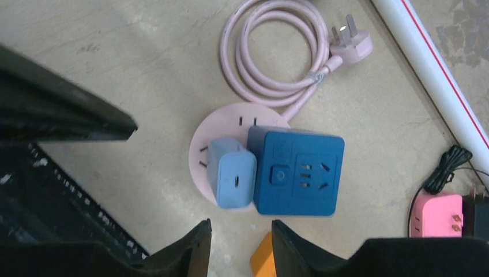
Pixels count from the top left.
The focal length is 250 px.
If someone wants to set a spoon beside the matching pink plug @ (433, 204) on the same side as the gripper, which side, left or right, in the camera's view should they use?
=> left
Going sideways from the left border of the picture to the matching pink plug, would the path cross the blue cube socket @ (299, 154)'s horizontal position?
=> yes
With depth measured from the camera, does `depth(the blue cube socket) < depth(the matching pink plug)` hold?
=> yes
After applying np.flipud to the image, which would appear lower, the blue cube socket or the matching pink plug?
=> the blue cube socket
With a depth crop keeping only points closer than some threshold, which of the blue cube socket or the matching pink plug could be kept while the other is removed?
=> the blue cube socket
